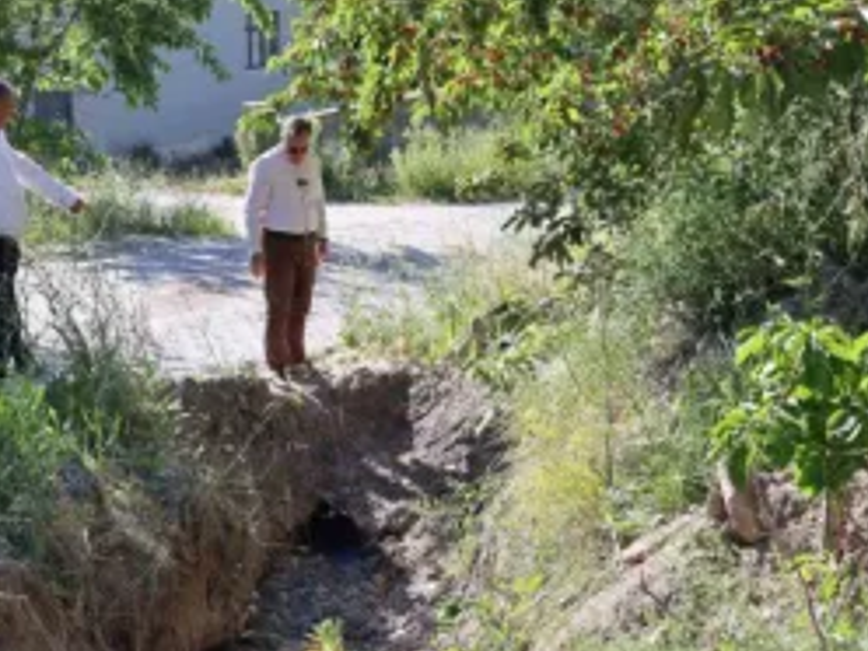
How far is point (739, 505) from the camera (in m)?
6.594
